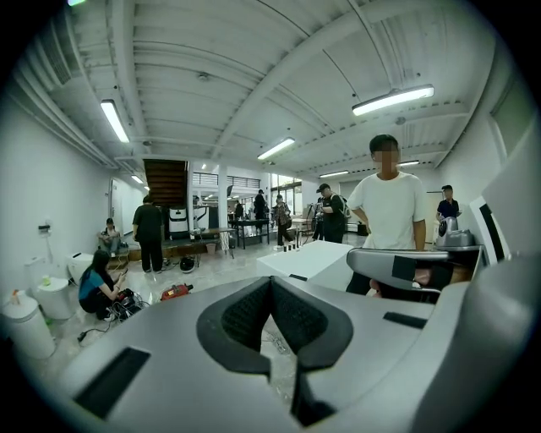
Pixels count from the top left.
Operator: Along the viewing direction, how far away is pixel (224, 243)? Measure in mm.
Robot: Maybe 3790 mm.
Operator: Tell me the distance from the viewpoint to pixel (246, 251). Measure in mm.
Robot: 3641 mm from the camera.
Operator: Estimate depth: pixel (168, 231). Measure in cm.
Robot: About 361.1 cm.
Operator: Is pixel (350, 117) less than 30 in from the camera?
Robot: no
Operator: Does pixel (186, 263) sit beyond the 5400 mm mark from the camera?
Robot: no
